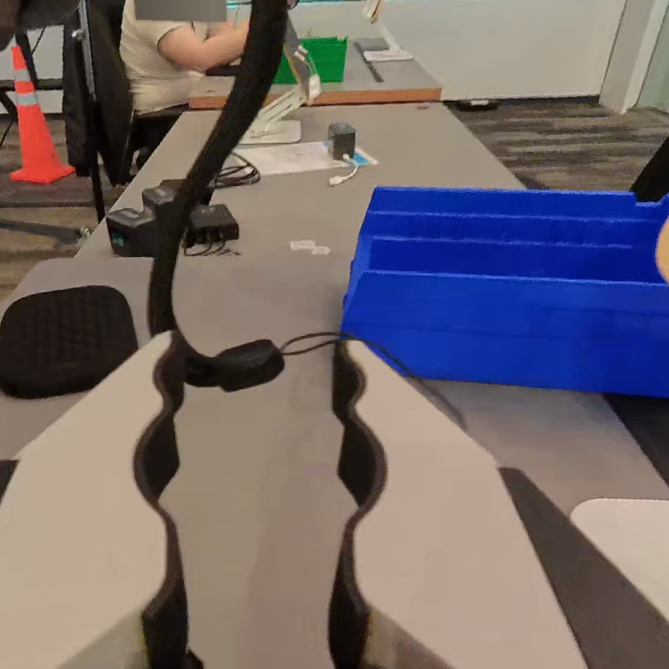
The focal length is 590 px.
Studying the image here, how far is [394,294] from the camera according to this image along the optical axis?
0.47 metres

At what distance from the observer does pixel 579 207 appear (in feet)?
2.08

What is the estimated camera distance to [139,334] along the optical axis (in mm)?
564

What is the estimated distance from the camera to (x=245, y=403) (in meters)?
0.48

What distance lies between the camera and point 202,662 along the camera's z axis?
0.28 m

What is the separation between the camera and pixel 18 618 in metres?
0.06

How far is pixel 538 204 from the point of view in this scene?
633 mm

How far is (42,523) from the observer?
2.92 inches

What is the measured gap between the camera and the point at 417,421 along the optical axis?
105 millimetres
